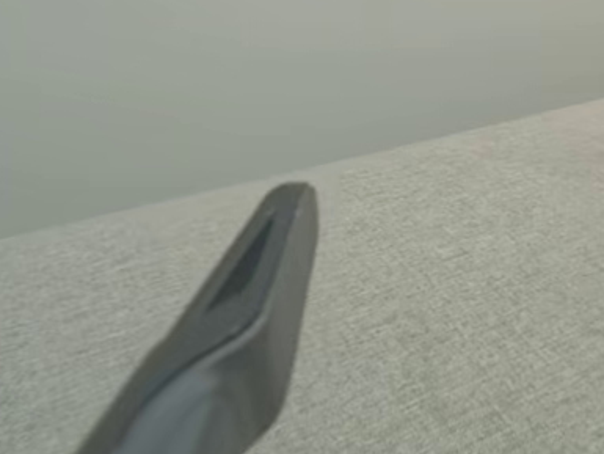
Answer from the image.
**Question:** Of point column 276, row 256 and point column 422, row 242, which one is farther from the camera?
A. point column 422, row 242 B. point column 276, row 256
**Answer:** A

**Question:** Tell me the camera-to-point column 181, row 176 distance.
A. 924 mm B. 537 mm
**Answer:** B

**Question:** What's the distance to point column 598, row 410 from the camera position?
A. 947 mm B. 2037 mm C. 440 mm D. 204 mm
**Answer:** D

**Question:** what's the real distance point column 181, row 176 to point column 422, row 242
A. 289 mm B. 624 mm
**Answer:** A

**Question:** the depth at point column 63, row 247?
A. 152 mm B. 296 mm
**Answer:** B

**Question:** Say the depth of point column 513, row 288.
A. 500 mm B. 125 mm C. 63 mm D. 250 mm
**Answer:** D

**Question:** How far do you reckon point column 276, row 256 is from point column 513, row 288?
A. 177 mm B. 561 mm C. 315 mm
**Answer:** A

